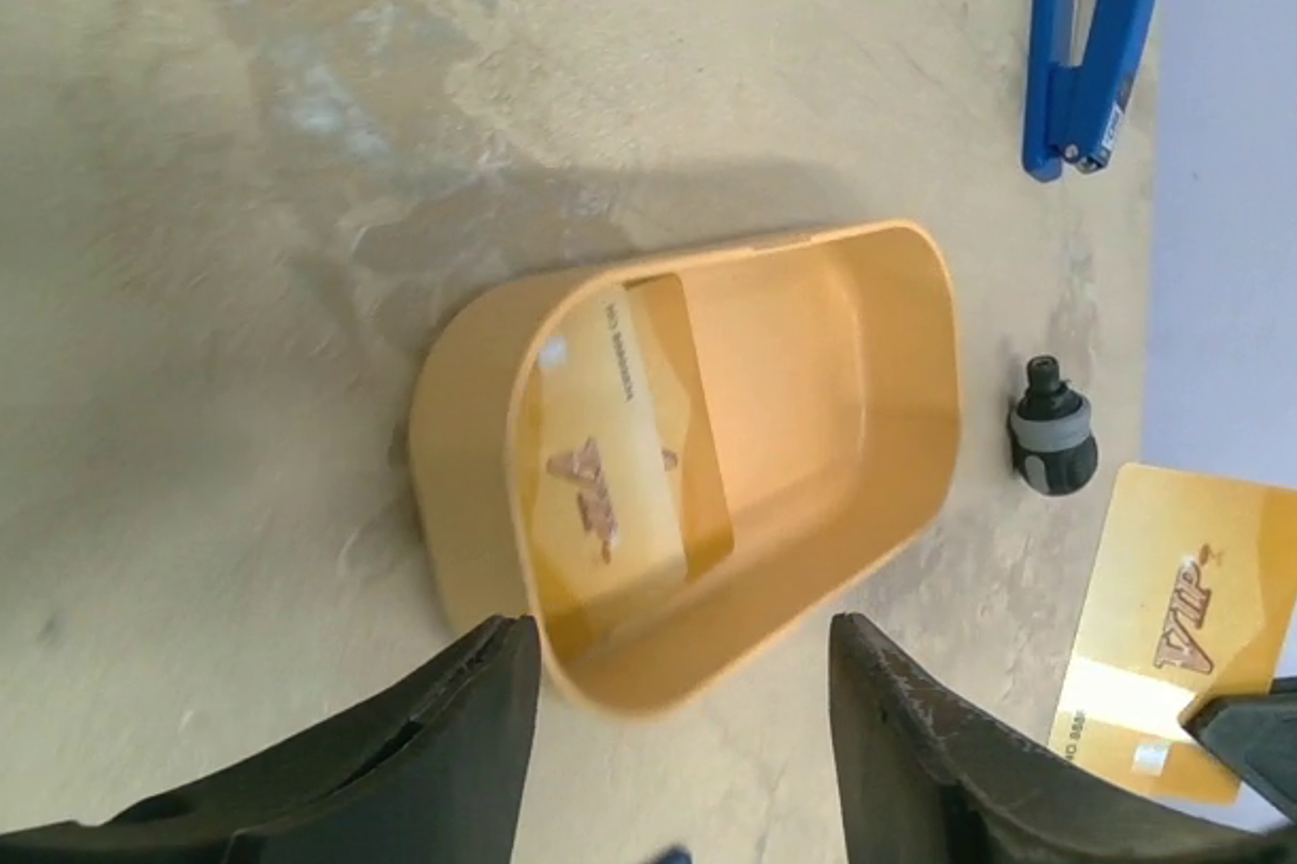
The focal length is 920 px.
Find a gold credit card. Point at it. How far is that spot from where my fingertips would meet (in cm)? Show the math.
Where the fingertips would meet: pixel (681, 634), depth ≈ 14.8 cm
Gold credit card: pixel (1206, 546), depth ≈ 22.0 cm
Forward = object depth − fingertip depth = 22.0 − 14.8 = 7.2 cm
Right of the fingertips ≈ 12.3 cm
Down from the fingertips ≈ -0.9 cm
Straight-line distance = √(forward² + right² + down²) = √(7.2² + 12.3² + (-0.9)²) = 14.3 cm
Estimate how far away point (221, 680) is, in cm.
17.6
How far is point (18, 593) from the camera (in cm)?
15.0
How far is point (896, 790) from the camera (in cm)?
9.0
